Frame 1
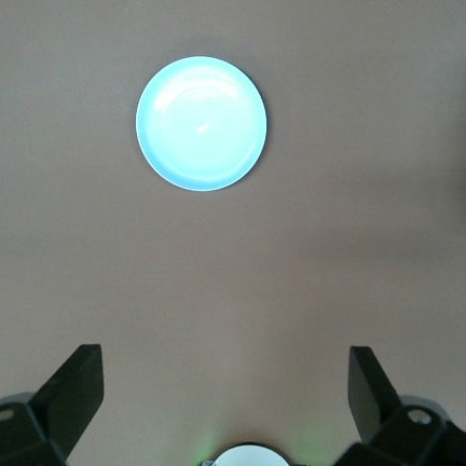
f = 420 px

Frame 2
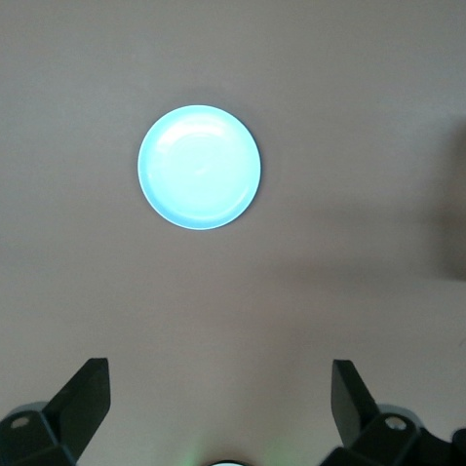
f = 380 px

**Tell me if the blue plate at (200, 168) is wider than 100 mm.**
Yes

